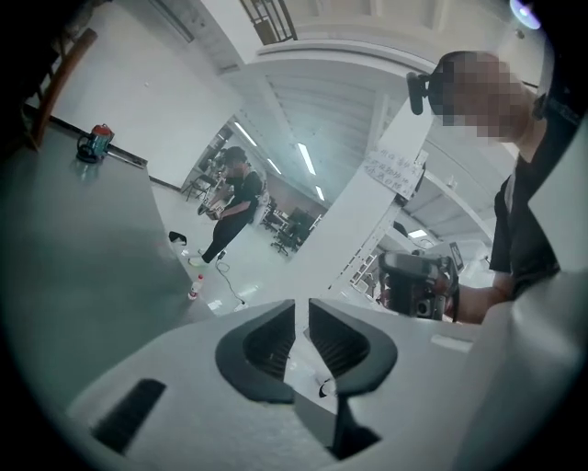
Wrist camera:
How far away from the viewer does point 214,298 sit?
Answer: about 1.32 m
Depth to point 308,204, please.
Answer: about 4.34 m
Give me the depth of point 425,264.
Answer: about 0.16 m
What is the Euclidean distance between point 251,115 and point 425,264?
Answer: about 4.79 m
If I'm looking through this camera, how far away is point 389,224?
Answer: about 0.62 m
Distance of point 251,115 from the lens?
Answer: about 3.14 m
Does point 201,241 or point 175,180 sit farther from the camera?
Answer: point 175,180
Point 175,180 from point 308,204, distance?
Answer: about 3.70 m
